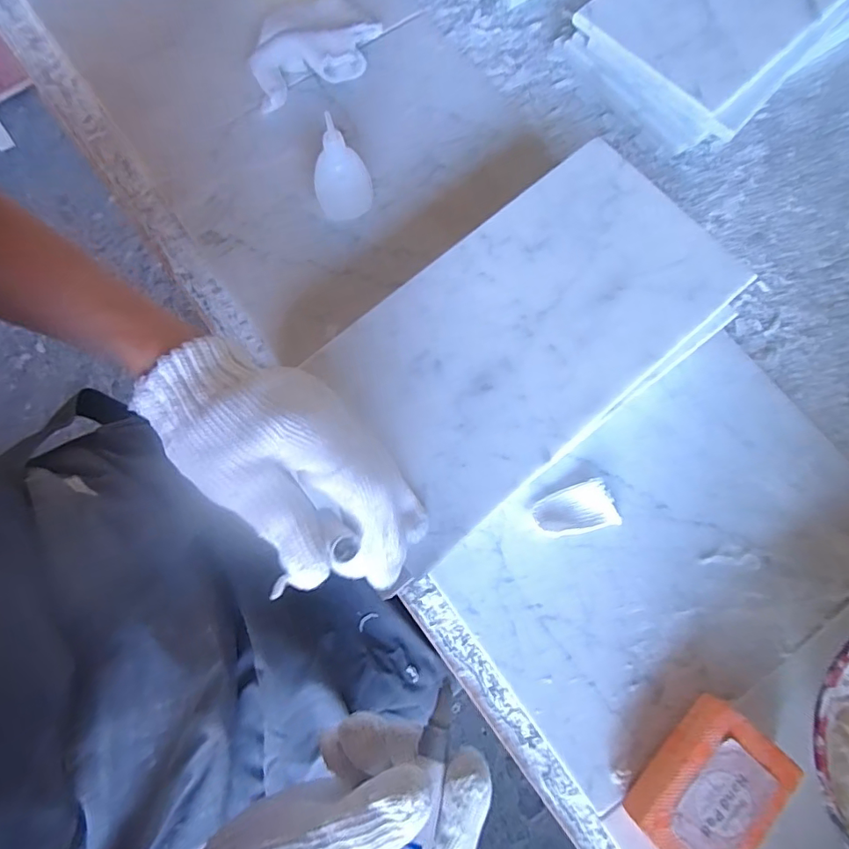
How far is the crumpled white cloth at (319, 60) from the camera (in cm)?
46.0
